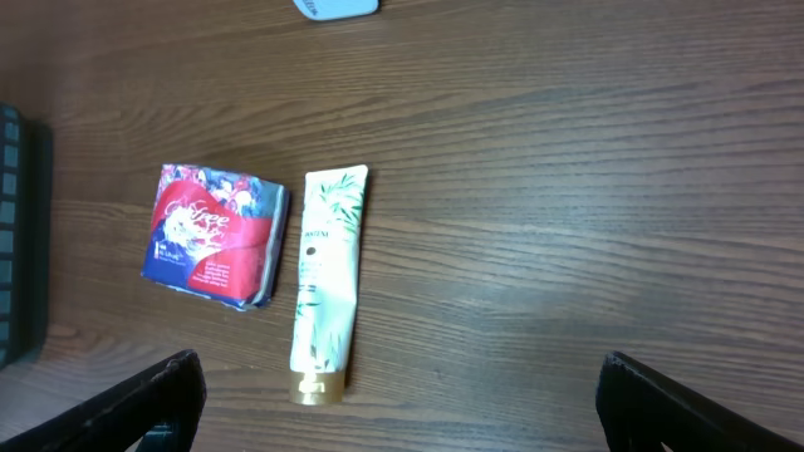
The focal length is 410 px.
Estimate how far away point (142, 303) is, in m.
0.475
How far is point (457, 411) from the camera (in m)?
0.343
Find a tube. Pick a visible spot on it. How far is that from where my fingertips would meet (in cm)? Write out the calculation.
Where the fingertips would meet: pixel (397, 373), depth ≈ 9.5 cm
Tube: pixel (336, 186), depth ≈ 38.2 cm
Forward = object depth - fingertip depth = 38.2 - 9.5 = 28.7 cm
Right of the fingertips ≈ -5.8 cm
Down from the fingertips ≈ -7.0 cm
Straight-line distance = √(forward² + right² + down²) = √(28.7² + (-5.8)² + (-7.0)²) = 30.1 cm
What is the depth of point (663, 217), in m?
0.311
